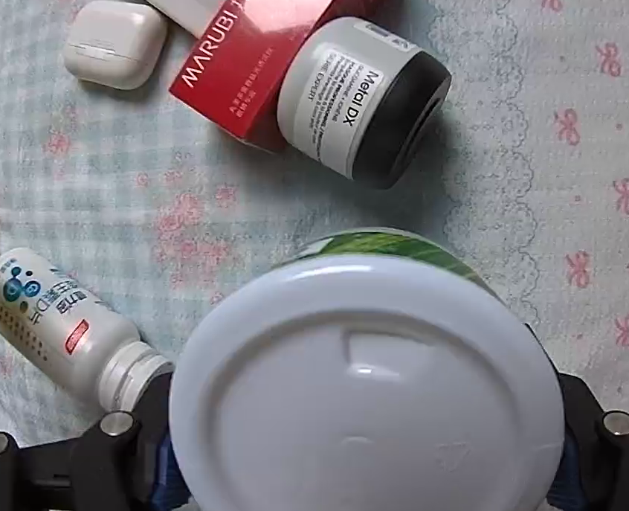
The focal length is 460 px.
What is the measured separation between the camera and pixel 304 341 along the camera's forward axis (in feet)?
0.227

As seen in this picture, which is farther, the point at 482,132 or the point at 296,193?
the point at 296,193

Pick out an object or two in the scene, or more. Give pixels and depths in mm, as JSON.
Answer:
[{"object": "white-lidded green jar", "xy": [364, 421], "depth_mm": 68}, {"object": "black cap", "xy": [404, 119], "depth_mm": 159}, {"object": "white pill bottle", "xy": [59, 324], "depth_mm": 208}]

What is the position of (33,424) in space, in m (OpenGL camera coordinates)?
(-0.216, -0.131, -0.282)

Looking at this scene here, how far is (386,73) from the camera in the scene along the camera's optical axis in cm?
15.4

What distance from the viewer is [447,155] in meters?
0.202

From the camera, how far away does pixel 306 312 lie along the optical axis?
0.221 ft

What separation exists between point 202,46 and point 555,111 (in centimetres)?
16.5

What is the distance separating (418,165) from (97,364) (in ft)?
0.615

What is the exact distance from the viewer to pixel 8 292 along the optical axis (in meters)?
0.211

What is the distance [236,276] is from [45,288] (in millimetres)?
107

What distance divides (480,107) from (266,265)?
0.129 meters

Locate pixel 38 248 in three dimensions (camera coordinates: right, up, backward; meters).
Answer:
(-0.182, 0.000, -0.260)

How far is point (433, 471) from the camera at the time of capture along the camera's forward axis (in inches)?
2.60

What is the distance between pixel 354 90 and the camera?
0.158 m

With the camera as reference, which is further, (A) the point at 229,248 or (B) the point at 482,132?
(A) the point at 229,248

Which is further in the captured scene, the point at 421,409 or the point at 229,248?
the point at 229,248

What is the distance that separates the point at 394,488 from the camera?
67 mm
